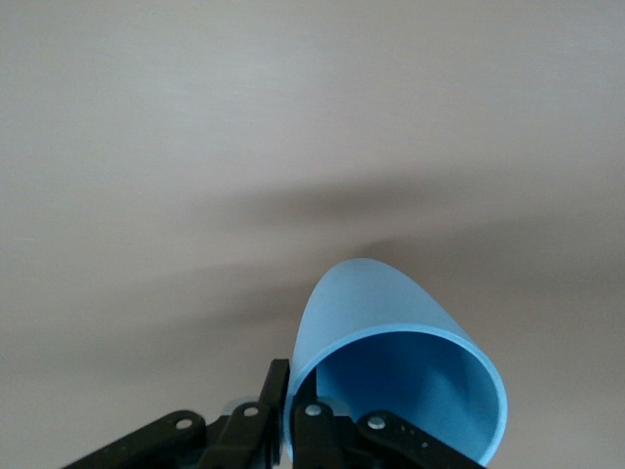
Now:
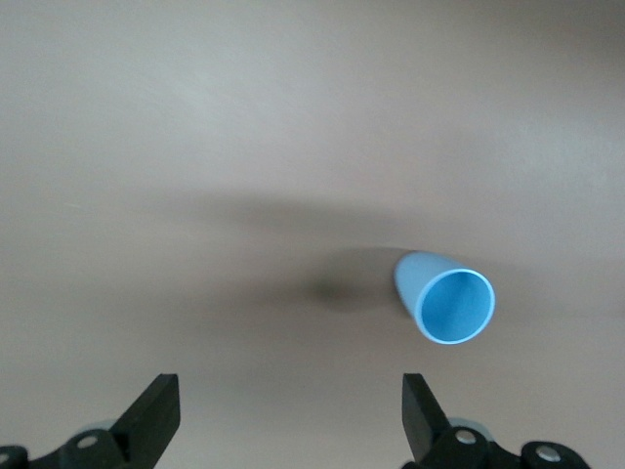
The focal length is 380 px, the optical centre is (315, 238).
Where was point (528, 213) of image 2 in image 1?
out of view
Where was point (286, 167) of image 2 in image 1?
[293, 112]
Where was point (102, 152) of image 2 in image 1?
[48, 165]
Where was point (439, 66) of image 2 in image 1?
out of view
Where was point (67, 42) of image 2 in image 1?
out of view
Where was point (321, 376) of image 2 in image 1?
hidden
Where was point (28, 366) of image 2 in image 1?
[58, 451]
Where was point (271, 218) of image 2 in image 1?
[294, 190]
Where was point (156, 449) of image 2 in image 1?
on the gripper
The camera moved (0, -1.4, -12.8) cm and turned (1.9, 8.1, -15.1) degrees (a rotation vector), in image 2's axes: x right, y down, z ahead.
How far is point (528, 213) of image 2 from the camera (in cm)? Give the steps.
In image 1: out of view, so can't triangulate
Depth ≈ 45.8 cm
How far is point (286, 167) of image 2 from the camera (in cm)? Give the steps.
In image 1: (293, 112)
Lens distortion: small
Without the rotation = (293, 112) rotated by (-1.9, -8.1, 15.1) degrees = (272, 116)
Shift in y = 116 − 167 = -51 px
Pixels from centre = 116 − 238 = -122 px
Depth = (focal length × move down − pixels from centre × move ahead) / shift = (380 × (-1.4) − (-122) × (-12.8)) / (-51) = (-532 − 1561.6) / (-51) = -2093.6 / (-51) = 41.1 cm
